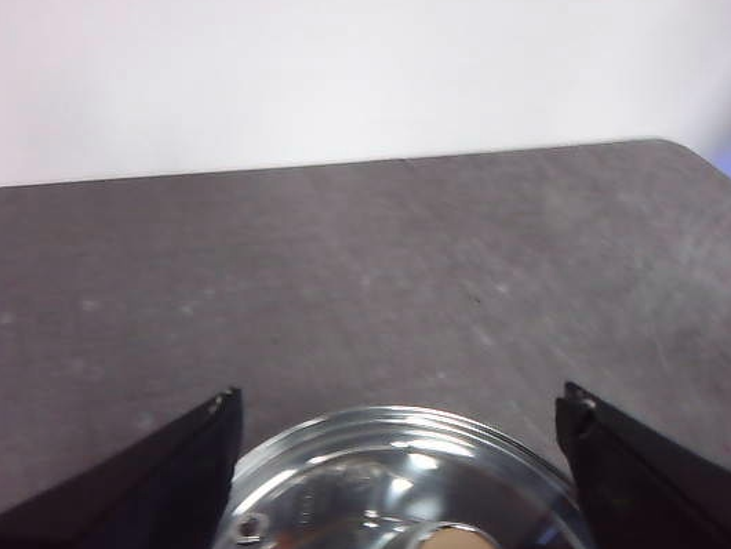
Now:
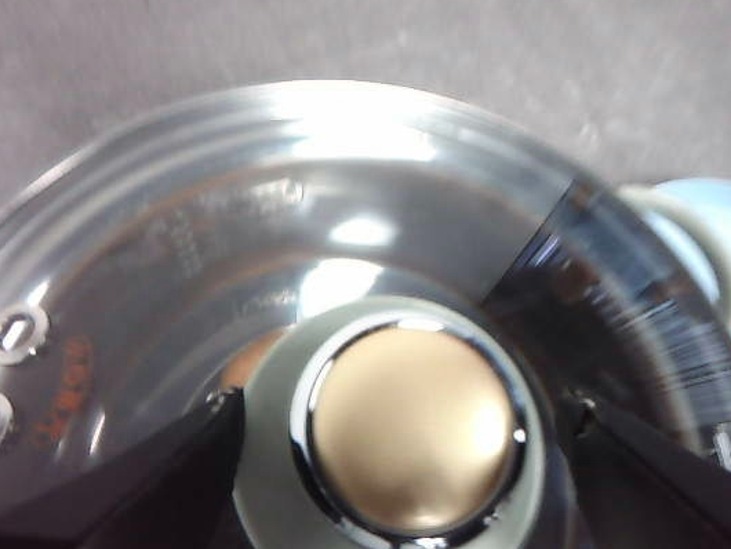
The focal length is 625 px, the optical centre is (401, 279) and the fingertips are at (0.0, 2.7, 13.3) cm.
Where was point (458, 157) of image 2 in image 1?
[484, 457]
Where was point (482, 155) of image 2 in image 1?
[500, 458]
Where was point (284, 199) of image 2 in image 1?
[373, 475]
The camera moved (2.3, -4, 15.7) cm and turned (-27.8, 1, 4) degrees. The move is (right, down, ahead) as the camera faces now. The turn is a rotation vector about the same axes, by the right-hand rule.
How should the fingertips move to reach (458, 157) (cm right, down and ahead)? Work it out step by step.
Match in image 1: (484, 457)
Lens distortion: small
With the camera's turn undone = (484, 457) rotated by (27.8, -1, -4) degrees = (473, 142)
Parallax in x = 473 − 458 = 15 px
Pixels from centre = 473 − 401 = 72 px
Depth = (focal length × move right − pixels from centre × move ahead) ÷ parallax = (625 × 2.3 − 72 × 15.7) ÷ 15 = (1437.5 − 1130.4) ÷ 15 = 307.1 ÷ 15 = 20.5 cm
Right of the camera = (x − centre x) × depth ÷ focal length = (458 − 401) × 20.5 ÷ 625 = 1.9 cm
Down from the camera = (y − centre y) × depth ÷ focal length = (157 − 279) × 20.5 ÷ 625 = -4.0 cm
From the fingertips = (right, down, depth) − fingertips = (1.9, -4.0, 20.5) − (0.0, 2.7, 13.3) = (1.9, -6.7, 7.2) cm
Would closing now pinch that exact spot? no
